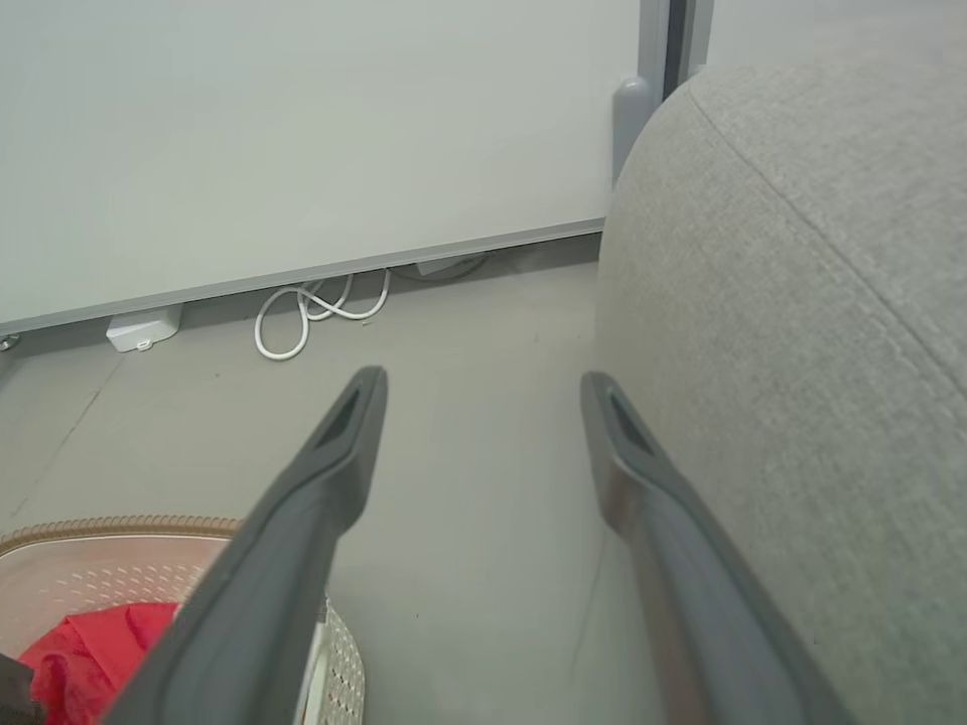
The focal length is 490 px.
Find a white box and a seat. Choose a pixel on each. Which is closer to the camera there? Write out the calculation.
White box: at (141, 331), depth ≈ 71.2 cm
Seat: at (906, 301), depth ≈ 11.5 cm
Compare the depths: 11.5 < 71.2
Closer to the camera: seat
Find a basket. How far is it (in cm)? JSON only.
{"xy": [80, 529], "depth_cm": 32.6}
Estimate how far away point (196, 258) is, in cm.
63.4
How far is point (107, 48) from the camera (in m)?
0.463
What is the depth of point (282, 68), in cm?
48.8
